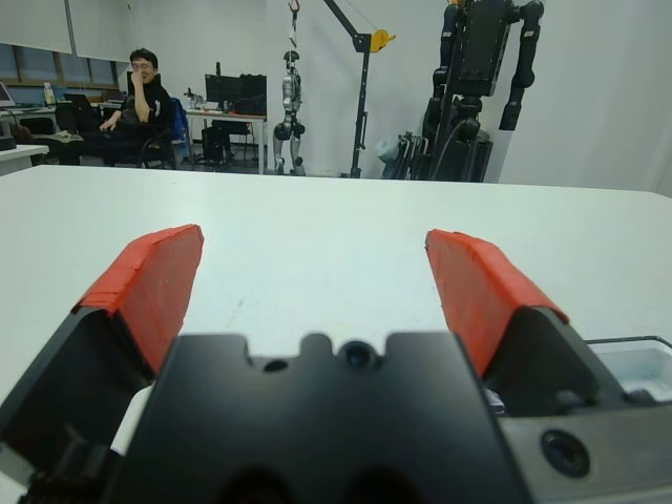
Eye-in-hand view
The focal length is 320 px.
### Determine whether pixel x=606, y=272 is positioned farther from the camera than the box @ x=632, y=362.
Yes

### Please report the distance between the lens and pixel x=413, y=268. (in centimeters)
30.5 cm

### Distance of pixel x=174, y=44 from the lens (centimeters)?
334.5 cm

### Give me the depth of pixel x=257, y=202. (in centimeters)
48.4 cm

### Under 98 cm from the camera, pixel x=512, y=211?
Yes

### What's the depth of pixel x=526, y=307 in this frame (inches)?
3.0 in

